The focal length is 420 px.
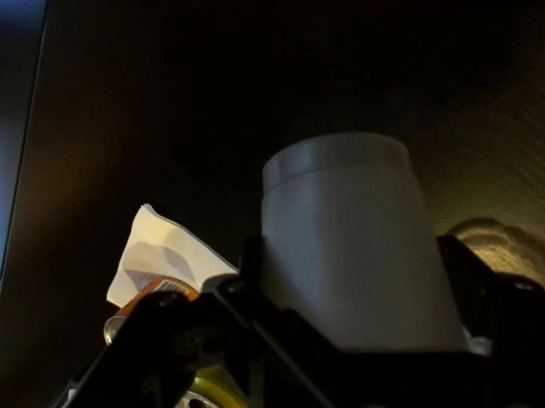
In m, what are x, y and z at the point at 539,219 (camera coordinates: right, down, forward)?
(0.163, 0.009, 0.254)

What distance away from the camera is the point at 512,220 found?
0.261m

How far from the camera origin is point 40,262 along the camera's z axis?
526 millimetres

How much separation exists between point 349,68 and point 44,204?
1.225ft

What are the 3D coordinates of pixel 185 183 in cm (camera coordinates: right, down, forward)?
(-7.5, -1.8, 36.1)

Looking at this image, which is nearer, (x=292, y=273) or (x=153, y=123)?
(x=292, y=273)

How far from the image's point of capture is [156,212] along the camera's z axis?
1.281 ft

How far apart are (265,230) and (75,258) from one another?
0.400m

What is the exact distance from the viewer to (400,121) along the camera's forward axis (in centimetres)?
26.2

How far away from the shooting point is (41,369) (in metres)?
0.687

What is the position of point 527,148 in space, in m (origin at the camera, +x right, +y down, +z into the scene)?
(0.146, -0.032, 0.239)

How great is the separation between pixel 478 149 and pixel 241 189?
175mm

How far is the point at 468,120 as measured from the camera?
245 millimetres

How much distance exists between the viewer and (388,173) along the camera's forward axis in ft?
0.513

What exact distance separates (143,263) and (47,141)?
0.152 m

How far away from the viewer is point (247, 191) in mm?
338

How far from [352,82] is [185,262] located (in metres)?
0.232

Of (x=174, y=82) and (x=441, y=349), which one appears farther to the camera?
(x=174, y=82)

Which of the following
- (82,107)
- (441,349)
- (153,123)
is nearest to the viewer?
(441,349)

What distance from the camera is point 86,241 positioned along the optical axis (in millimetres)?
463

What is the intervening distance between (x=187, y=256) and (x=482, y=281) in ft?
1.004

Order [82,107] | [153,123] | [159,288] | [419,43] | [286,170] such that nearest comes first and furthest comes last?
[286,170]
[419,43]
[153,123]
[82,107]
[159,288]

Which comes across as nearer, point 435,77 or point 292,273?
point 292,273
